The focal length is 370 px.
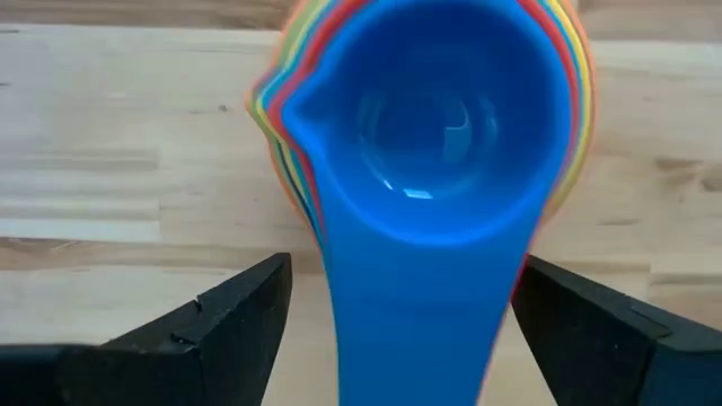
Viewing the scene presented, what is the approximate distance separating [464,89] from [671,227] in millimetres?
129

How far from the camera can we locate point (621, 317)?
0.07 metres

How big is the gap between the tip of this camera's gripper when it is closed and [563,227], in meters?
0.09

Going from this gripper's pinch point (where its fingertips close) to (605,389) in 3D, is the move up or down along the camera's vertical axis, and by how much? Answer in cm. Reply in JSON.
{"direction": "down", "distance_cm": 1.6}

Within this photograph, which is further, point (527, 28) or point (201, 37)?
point (201, 37)

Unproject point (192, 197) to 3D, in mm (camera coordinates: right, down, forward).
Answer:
(-75, -3, 155)

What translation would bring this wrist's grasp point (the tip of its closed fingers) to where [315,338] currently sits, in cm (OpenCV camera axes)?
(-3.4, 4.2, 5.5)

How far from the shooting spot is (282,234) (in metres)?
0.16

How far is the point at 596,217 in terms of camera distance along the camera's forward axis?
0.501ft

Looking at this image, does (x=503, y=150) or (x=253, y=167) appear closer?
(x=503, y=150)

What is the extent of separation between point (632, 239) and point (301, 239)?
0.462 ft

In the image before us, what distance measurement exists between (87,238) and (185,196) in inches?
1.94

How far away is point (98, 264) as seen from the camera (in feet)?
0.53

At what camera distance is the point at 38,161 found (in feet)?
0.51

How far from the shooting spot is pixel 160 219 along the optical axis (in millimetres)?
157

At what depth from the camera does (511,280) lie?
83mm

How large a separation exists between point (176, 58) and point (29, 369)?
14.2cm

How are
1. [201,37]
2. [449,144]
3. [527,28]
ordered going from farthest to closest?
1. [201,37]
2. [449,144]
3. [527,28]

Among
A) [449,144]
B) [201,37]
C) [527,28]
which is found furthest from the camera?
[201,37]

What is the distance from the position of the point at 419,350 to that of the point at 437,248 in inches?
1.05

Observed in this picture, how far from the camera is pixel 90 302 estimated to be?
164mm

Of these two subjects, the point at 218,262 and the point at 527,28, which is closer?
the point at 527,28

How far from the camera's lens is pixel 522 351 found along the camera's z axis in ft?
0.54

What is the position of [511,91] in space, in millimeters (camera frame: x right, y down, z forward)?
(32, -25, 82)

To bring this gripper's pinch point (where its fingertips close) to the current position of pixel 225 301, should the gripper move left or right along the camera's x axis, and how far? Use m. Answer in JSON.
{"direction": "left", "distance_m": 0.039}

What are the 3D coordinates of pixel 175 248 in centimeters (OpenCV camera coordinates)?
(-8.4, 1.9, 15.9)

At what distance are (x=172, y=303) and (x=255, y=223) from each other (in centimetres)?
5.4
